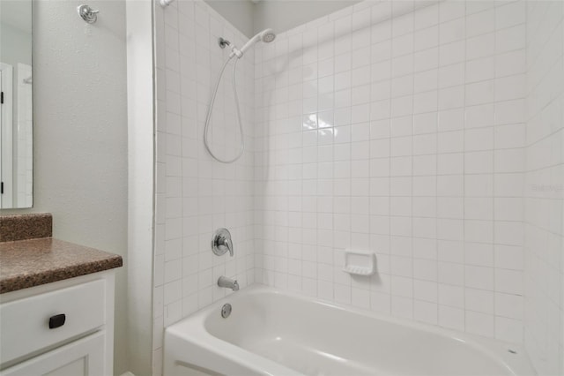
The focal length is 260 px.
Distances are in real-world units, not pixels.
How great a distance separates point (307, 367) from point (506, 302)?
1020 millimetres

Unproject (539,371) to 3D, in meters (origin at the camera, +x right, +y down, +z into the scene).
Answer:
(0.90, 0.64, 0.91)

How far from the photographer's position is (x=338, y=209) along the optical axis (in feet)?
5.06

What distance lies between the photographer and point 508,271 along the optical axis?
115 centimetres

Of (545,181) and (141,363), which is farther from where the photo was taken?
(141,363)

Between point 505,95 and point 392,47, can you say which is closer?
point 505,95

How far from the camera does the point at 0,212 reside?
954 millimetres

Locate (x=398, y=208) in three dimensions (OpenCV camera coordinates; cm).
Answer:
(62, 11, 137)

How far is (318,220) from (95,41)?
57.3 inches

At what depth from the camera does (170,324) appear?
125 centimetres

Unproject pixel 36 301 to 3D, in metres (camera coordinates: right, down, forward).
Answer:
(-0.57, 0.26, 0.60)

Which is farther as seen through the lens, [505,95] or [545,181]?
[505,95]

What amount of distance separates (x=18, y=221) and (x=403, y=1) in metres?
2.00

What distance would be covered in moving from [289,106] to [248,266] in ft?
3.67

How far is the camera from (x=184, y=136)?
1333 millimetres

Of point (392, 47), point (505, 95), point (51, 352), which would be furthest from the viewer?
point (392, 47)

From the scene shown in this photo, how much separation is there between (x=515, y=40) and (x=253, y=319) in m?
1.97

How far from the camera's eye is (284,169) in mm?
1738

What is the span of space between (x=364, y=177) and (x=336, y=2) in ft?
3.55

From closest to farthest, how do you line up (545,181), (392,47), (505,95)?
(545,181)
(505,95)
(392,47)

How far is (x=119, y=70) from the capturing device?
1280 mm

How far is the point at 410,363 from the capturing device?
50.6 inches

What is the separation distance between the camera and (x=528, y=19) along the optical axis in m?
1.10
